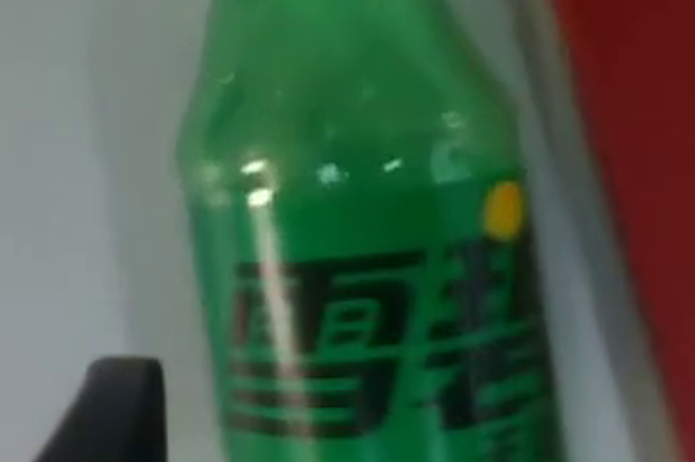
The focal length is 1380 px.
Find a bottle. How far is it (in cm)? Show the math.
Location: (347, 134)
Edge pixels: (181, 182), (515, 132)
Size in pixels = sqrt((515 - 181)^2 + (182 - 132)^2) = 338 px
Physical size ≈ 5.8 cm
Depth = focal length * physical size / size in pixels = 1380 * 5.8 / 338 = 23.7 cm
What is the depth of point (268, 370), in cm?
22.9
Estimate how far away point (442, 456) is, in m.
0.221
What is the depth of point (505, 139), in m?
0.237
